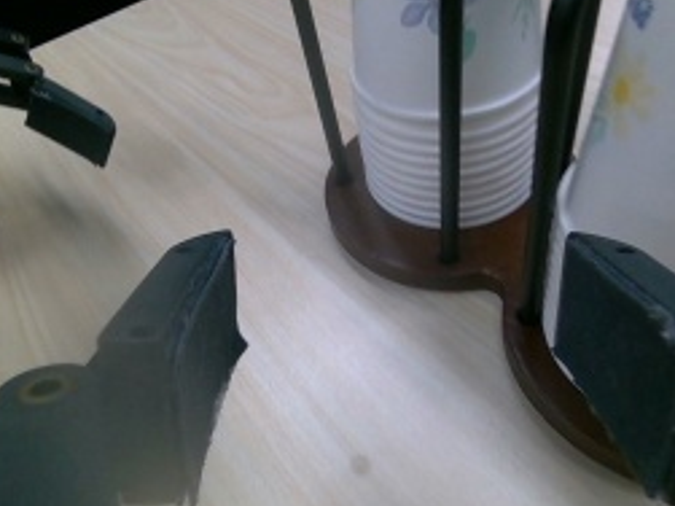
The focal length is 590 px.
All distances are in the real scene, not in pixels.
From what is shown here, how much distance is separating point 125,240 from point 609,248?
23.1cm

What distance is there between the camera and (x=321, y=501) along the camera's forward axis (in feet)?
0.587

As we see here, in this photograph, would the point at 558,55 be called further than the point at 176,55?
No

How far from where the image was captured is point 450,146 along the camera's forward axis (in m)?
0.177

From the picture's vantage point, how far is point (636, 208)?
4.94 inches

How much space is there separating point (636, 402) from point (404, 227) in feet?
0.516

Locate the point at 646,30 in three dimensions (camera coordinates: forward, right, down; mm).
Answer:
(109, 59, -42)

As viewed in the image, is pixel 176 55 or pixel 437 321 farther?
pixel 176 55

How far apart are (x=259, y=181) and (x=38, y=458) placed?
0.775 ft

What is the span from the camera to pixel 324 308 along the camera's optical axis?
22.7 centimetres

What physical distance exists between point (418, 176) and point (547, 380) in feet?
0.268

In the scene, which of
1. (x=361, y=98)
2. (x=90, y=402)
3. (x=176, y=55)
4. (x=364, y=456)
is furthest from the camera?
(x=176, y=55)

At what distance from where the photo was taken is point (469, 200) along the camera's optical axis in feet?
0.706

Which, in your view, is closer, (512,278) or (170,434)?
(170,434)

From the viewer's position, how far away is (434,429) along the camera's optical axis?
0.188 meters

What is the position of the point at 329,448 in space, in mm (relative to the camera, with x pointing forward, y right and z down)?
(190, -2, 63)

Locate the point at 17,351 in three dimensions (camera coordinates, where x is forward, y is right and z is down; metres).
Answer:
(0.239, -0.130, 0.040)

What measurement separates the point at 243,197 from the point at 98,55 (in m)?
0.213

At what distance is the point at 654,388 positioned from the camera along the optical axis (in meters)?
0.074

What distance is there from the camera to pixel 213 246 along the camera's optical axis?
95 millimetres

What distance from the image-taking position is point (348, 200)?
249 mm

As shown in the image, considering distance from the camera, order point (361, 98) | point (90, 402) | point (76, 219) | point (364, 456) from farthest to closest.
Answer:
point (76, 219), point (361, 98), point (364, 456), point (90, 402)

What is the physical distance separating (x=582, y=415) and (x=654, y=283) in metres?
0.106
